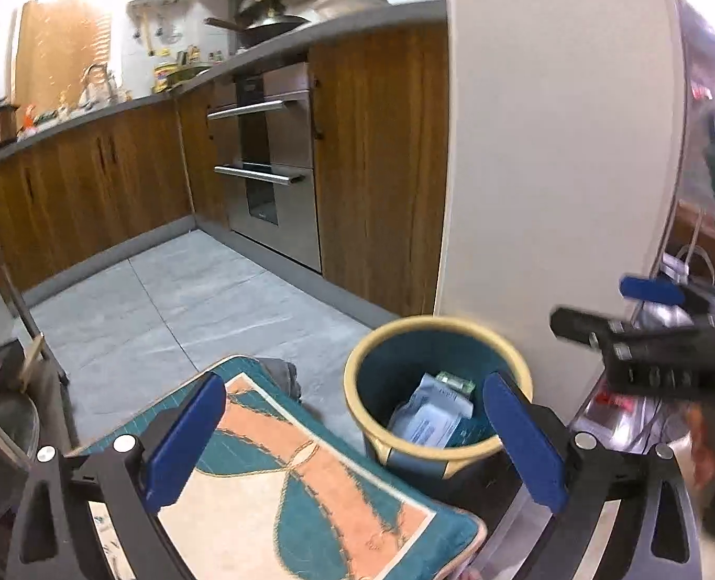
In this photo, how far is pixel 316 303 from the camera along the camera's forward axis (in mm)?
1023

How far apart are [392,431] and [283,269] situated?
29.05 inches

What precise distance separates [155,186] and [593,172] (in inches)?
68.27

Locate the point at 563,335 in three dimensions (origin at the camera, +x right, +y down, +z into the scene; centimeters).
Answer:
(11.2, 2.5, 14.9)

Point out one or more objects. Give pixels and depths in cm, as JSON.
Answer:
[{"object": "bin", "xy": [356, 389], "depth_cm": 40.2}, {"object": "patterned cushion", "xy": [304, 520], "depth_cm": 27.6}]

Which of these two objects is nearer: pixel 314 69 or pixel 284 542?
pixel 284 542

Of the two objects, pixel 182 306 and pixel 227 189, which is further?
pixel 227 189

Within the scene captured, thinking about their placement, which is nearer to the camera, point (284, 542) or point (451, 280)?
point (284, 542)

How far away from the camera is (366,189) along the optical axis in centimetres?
68.9

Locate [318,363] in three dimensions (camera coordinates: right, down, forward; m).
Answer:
(-0.098, 0.186, 0.801)

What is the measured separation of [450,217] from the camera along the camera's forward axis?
1.490 ft

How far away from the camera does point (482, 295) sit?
474 mm

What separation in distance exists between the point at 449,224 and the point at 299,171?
0.514 m

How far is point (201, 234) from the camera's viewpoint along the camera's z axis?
1.571 metres

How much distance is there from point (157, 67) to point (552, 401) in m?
2.282

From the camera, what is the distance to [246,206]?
111.3 centimetres

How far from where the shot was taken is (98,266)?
1243 mm

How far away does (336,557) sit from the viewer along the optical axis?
238mm
